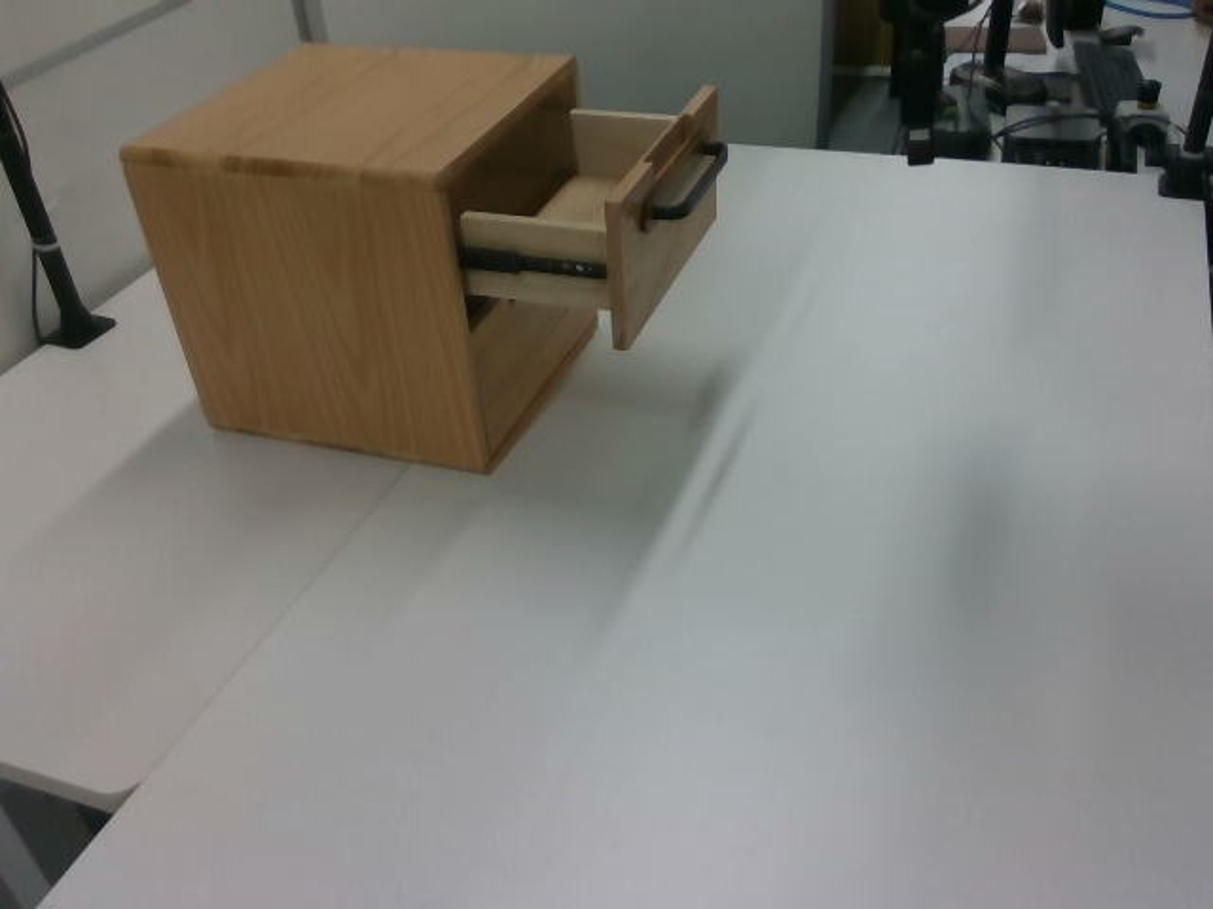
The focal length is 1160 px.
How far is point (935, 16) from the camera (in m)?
0.92
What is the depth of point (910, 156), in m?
0.99
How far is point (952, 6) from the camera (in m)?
0.92
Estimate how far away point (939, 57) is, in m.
0.95
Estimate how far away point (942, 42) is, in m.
0.95
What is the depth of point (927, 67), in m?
0.92
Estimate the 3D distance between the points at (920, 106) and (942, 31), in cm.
8.8
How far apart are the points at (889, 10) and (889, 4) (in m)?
0.005
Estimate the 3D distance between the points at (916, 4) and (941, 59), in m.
0.06
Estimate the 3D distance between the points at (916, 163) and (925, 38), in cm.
10.4
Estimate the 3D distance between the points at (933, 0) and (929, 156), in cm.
12.6
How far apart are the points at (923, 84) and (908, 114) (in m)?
0.03
